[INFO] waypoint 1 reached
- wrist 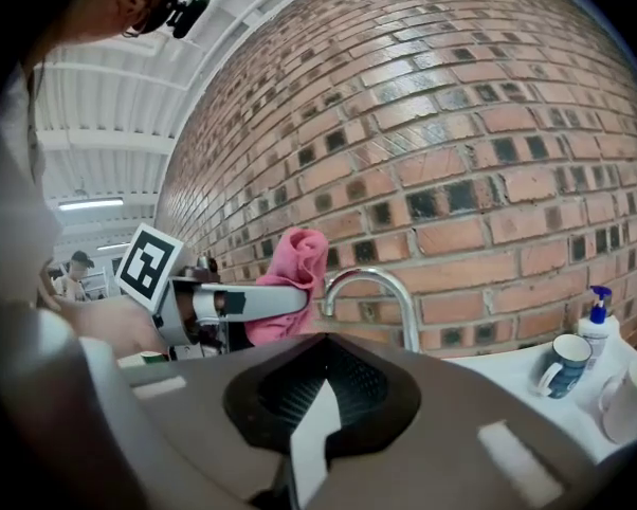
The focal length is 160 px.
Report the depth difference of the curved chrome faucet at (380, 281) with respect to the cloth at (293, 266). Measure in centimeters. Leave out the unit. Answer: 5.8
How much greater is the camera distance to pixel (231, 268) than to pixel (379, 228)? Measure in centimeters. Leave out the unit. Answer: 31.7
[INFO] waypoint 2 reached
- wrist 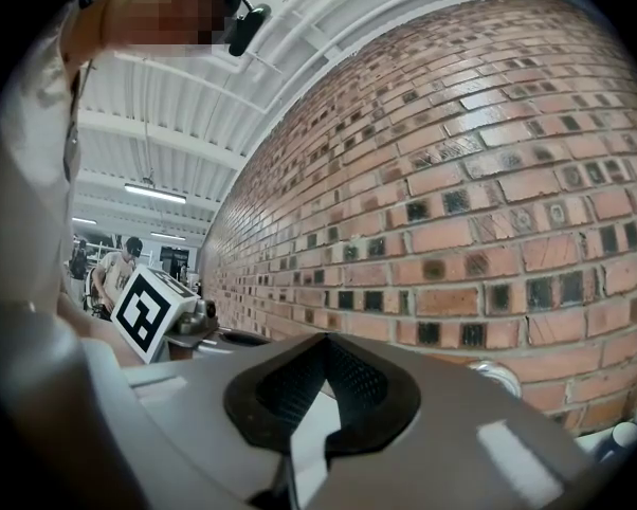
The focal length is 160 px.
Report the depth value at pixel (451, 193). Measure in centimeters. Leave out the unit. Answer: 24.0
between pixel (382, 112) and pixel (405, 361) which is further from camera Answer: pixel (382, 112)
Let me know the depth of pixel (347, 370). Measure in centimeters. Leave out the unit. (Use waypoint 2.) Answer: 7.9
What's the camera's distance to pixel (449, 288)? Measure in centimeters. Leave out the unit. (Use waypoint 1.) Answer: 22.0
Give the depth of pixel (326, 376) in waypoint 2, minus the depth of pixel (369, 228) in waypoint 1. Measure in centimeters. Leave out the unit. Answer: -18.6
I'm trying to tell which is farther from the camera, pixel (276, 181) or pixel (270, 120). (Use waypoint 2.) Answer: pixel (270, 120)
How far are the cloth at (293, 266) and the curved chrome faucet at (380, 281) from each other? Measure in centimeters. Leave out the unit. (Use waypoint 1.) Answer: 12.6
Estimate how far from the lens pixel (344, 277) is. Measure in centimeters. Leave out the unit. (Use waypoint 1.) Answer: 22.9
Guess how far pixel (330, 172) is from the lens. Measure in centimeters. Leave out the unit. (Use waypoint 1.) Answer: 31.3
